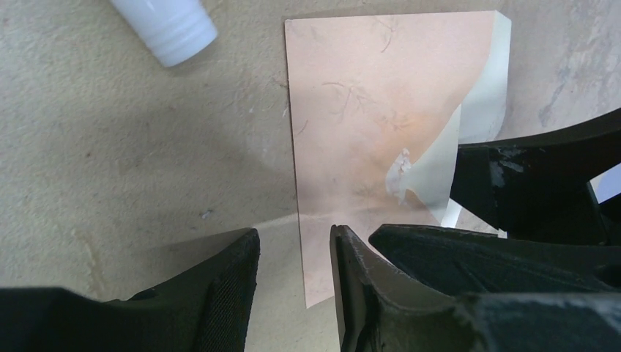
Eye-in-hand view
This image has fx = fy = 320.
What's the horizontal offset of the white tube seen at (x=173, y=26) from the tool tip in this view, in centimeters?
Left 3.1cm
